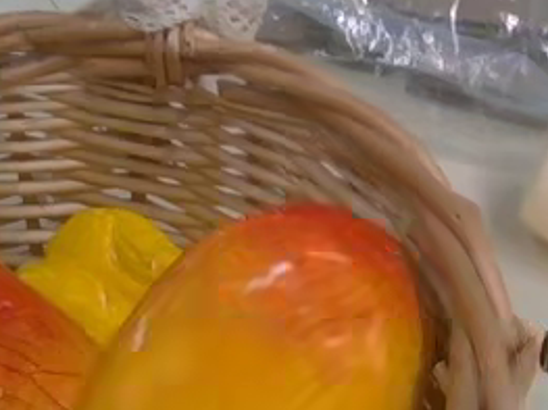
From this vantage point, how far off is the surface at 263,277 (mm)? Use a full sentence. From the viewpoint of this photo, the surface at 263,277 is 136mm away.
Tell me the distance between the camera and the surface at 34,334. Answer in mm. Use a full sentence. The camera's distance to the surface at 34,334 comes out to 169mm.
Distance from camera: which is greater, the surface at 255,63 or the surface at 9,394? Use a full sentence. Comparing the surface at 9,394 and the surface at 255,63, the more distant object is the surface at 255,63.
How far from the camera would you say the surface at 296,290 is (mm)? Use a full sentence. The surface at 296,290 is at a depth of 135mm.
